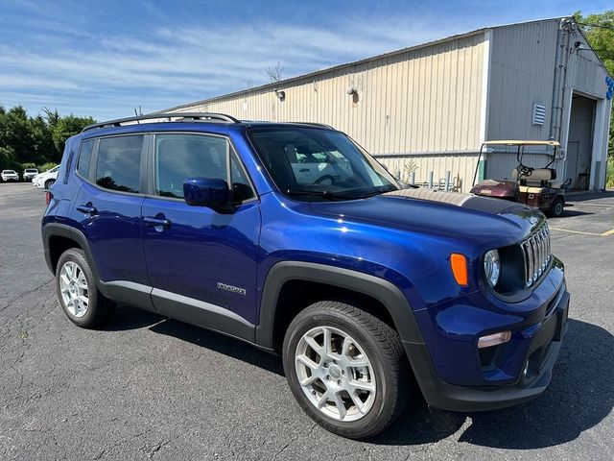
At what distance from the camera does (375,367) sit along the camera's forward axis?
2490 mm

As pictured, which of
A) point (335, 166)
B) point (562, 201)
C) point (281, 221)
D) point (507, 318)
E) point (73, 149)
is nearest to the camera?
point (507, 318)

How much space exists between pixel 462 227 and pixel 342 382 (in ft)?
3.65

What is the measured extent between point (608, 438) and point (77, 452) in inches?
117

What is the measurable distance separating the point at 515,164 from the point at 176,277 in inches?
578

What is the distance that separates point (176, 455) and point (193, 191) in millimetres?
1510

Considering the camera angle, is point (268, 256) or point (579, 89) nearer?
point (268, 256)

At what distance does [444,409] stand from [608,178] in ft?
102

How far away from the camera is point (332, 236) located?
8.36ft

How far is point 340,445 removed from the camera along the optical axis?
8.57 feet

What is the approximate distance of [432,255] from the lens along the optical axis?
2316mm

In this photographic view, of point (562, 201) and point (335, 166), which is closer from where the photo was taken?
point (335, 166)

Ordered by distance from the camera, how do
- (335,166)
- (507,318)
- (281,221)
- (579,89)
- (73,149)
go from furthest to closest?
(579,89)
(73,149)
(335,166)
(281,221)
(507,318)

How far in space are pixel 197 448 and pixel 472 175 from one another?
1346 cm

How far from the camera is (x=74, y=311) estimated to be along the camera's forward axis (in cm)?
443

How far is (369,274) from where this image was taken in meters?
2.41

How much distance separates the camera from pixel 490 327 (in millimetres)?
2258

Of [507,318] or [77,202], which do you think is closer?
[507,318]

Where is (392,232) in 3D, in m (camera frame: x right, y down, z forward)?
(0.45, 0.01, 2.42)

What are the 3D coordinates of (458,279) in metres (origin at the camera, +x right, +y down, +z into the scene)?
(0.74, 0.24, 2.28)

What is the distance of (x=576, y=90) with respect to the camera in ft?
61.8

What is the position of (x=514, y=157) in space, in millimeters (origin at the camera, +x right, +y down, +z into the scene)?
(6872, -2397, 15367)

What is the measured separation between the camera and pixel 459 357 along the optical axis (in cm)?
228
